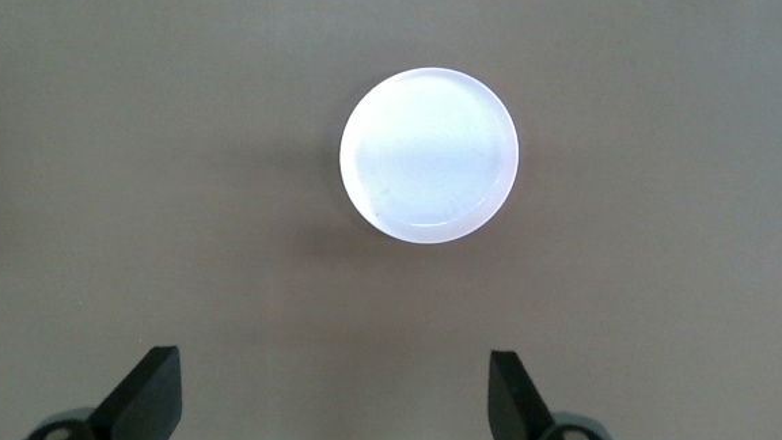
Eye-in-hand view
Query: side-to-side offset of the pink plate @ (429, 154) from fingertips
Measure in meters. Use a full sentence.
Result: Centering the tool tip on the pink plate @ (429, 154) calls for a sideways translation of 0.07 m to the right.
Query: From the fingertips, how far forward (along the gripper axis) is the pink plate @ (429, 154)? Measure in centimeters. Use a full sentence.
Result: Along the gripper's pointing direction, the pink plate @ (429, 154) lies ahead of the fingertips by 40 cm.
